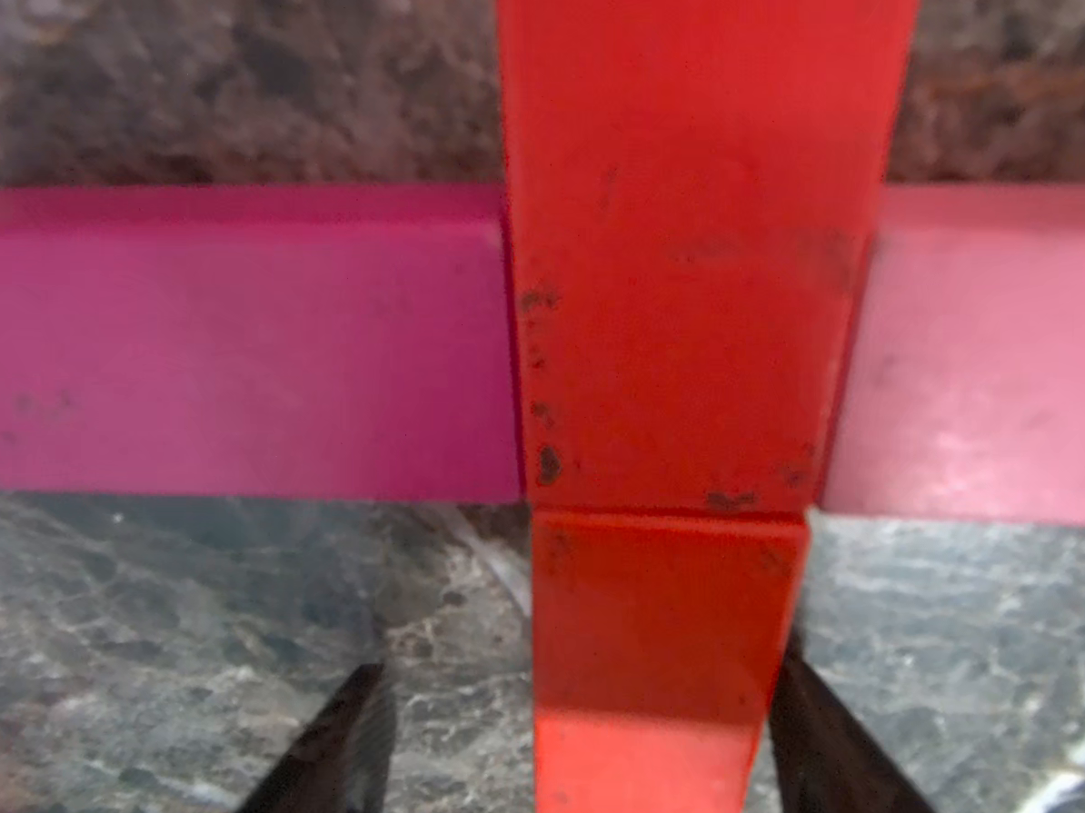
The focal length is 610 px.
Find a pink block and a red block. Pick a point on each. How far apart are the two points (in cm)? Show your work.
Pink block: at (160, 340), depth ≈ 5.8 cm
Red block: at (662, 598), depth ≈ 6.7 cm
Difference across the image ≈ 5.5 cm
Depth difference = 6.7 - 5.8 = 0.9 cm
Straight-line distance = √(difference across the image² + depth difference²) = √(5.5² + 0.9²) = 5.6 cm
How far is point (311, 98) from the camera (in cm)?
6.1
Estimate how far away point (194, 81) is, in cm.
6.2
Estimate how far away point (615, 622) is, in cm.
6.9
